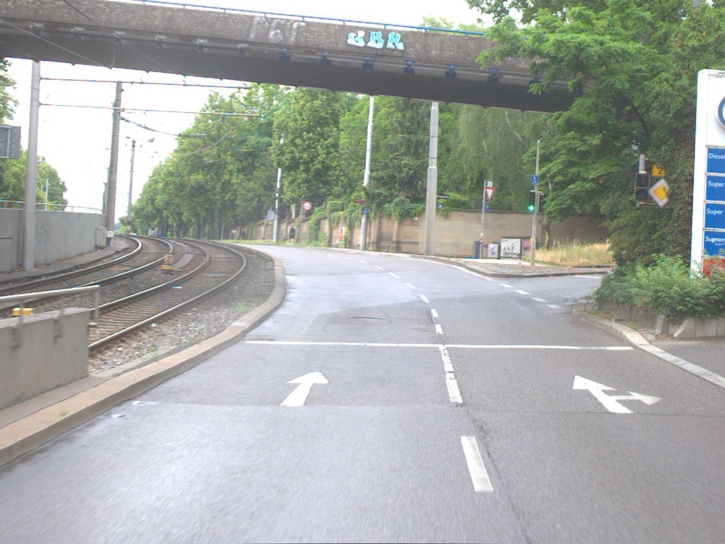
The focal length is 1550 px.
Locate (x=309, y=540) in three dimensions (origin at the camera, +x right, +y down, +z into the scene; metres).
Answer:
(-0.28, 1.41, 8.22)

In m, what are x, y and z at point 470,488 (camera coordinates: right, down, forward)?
(0.70, 1.39, 10.01)

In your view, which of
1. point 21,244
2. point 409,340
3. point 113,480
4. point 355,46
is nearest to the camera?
point 113,480

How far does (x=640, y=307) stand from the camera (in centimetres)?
3091

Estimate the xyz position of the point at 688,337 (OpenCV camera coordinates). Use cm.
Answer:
(545, 108, 2600)

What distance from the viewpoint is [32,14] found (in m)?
37.4

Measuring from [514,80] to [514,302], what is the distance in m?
5.88

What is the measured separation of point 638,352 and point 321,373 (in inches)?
270

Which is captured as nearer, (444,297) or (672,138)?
(672,138)

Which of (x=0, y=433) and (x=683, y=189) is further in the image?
(x=683, y=189)

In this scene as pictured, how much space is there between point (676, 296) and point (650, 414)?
12.1m

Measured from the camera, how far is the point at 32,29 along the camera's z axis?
37.4 meters

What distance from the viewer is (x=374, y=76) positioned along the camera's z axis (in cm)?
3824

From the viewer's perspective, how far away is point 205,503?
924 centimetres

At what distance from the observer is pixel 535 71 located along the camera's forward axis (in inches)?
1442

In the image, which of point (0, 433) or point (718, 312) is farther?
point (718, 312)

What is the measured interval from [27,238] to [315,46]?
13832mm

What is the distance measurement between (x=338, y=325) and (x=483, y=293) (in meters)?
14.7

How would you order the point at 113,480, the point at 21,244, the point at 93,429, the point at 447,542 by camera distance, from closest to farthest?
1. the point at 447,542
2. the point at 113,480
3. the point at 93,429
4. the point at 21,244

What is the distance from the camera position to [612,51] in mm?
29405

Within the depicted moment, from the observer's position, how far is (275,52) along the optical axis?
122 feet

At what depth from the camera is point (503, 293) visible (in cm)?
4355

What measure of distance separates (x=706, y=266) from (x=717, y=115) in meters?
2.71
